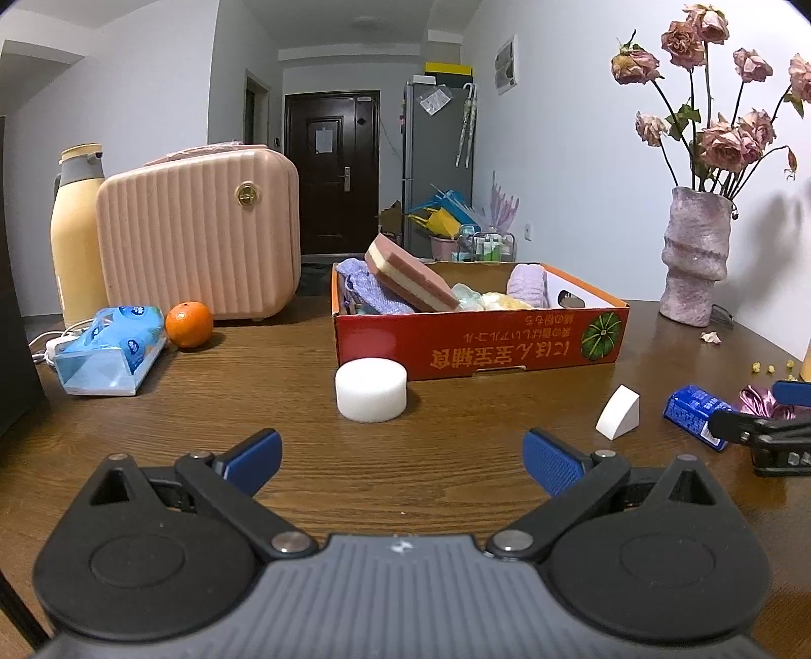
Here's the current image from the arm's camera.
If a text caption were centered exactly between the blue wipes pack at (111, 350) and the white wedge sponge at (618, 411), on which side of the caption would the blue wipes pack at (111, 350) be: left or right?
left

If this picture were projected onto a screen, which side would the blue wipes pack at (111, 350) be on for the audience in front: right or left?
left

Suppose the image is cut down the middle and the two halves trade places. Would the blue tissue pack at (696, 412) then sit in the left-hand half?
yes

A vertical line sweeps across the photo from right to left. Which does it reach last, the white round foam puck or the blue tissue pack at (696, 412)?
the white round foam puck

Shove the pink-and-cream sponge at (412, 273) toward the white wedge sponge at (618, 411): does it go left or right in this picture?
right

